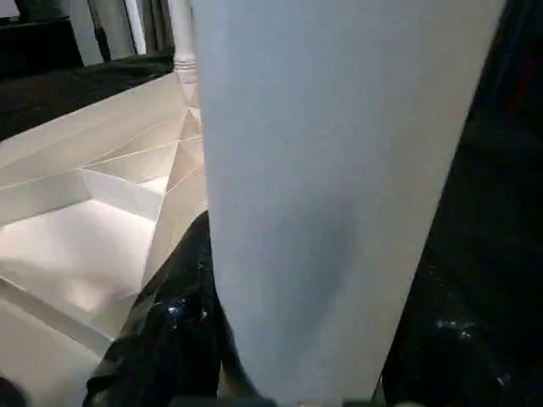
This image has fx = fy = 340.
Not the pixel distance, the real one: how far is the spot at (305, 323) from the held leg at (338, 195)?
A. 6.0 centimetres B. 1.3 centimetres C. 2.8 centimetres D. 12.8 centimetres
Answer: C. 2.8 centimetres
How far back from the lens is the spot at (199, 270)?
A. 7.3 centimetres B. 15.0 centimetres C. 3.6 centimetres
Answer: A. 7.3 centimetres
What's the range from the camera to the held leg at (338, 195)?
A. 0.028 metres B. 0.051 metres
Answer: B. 0.051 metres
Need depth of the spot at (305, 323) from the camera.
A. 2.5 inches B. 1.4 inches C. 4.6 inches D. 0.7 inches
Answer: A. 2.5 inches
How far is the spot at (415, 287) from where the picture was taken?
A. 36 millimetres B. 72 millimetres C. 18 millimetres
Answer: B. 72 millimetres
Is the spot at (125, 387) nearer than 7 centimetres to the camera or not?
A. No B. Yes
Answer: B. Yes
